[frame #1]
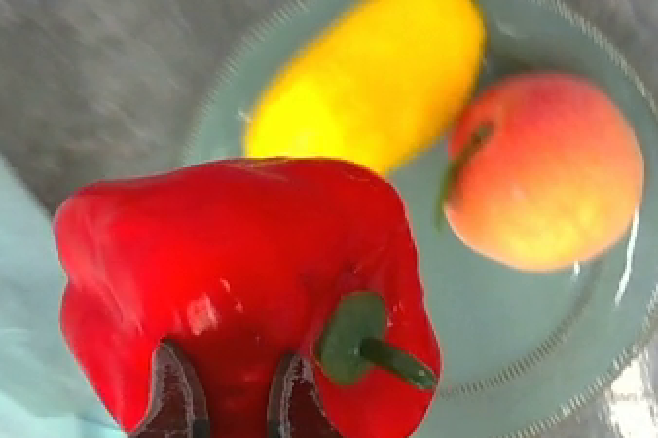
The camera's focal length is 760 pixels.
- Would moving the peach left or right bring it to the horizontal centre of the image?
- left
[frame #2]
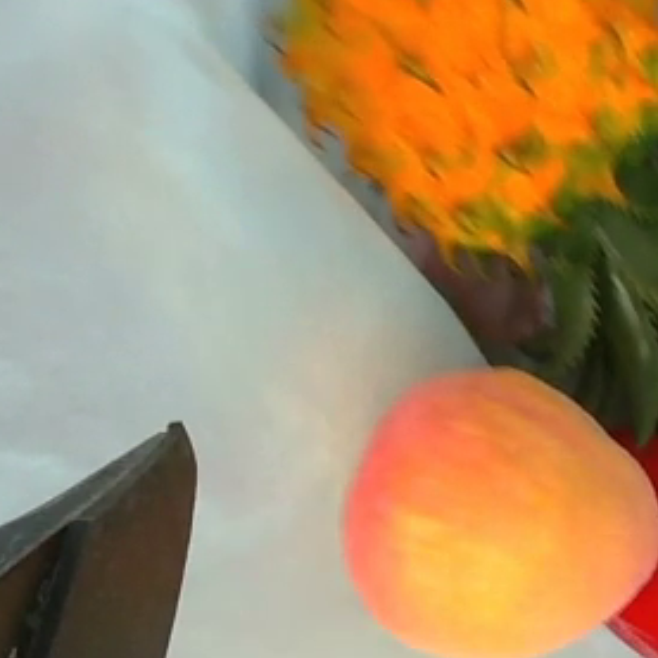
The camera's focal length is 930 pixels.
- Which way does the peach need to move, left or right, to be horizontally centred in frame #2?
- left
